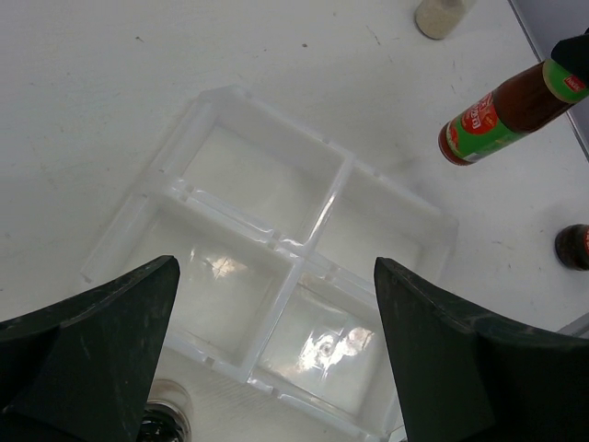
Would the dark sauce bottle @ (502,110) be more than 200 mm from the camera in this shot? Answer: Yes.
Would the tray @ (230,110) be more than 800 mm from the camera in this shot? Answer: No.
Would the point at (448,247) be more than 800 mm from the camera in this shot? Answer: No.
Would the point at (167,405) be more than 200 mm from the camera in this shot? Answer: Yes.
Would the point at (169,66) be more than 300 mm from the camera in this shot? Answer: Yes.
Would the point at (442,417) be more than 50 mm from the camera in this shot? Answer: Yes.
